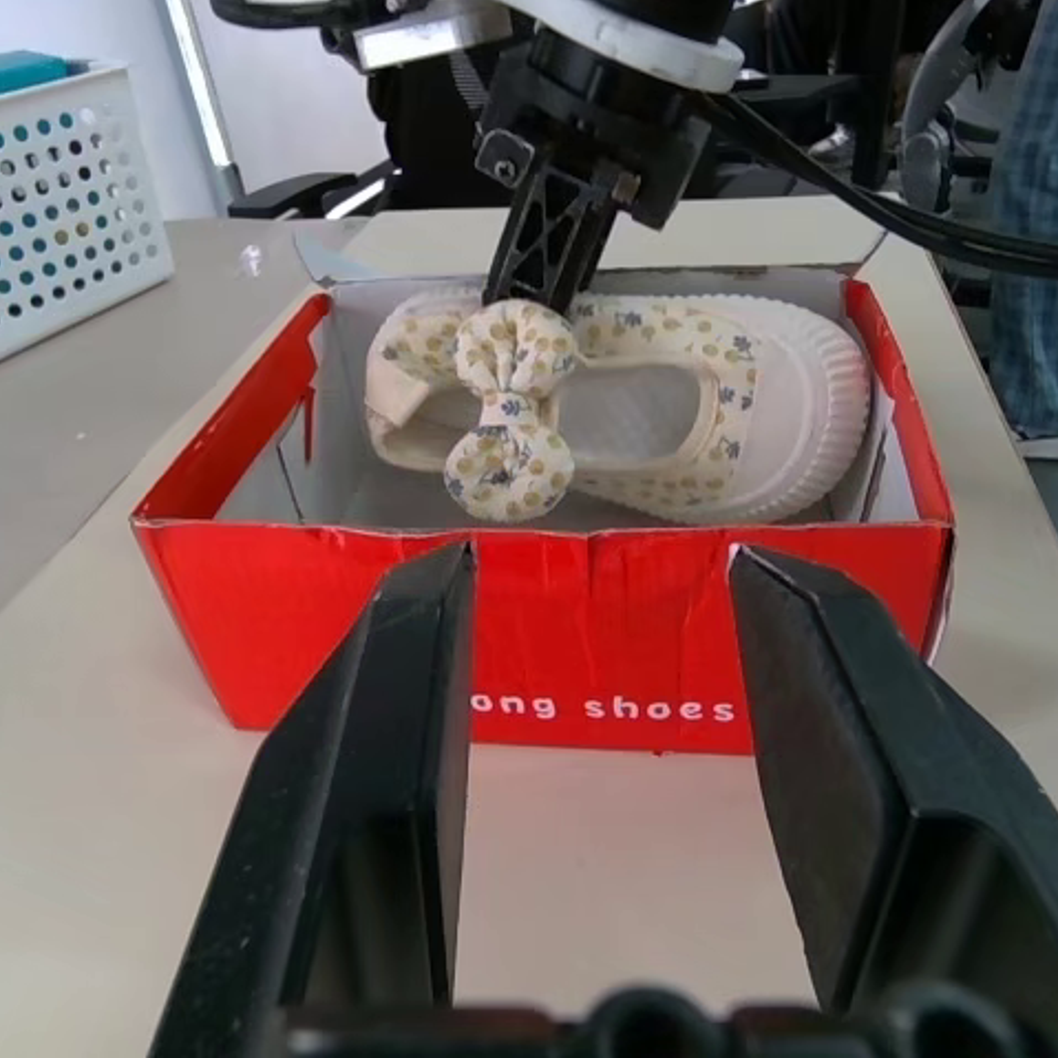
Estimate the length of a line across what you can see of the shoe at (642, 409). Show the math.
Real span ~ 15.4 cm
Edge pixels: (367, 403), (866, 415)
Apparent span = sqrt((866 - 367)**2 + (415 - 403)**2) = 499 px
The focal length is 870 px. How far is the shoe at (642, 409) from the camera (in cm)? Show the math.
Depth = focal length * real span / apparent span = 870 * 15.4 / 499 = 26.8 cm
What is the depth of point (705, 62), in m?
0.211
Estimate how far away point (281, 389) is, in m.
0.281
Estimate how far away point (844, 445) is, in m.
0.263
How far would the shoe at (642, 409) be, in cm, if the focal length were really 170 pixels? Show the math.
Depth = focal length * real span / apparent span = 170 * 15.4 / 499 = 5.2 cm
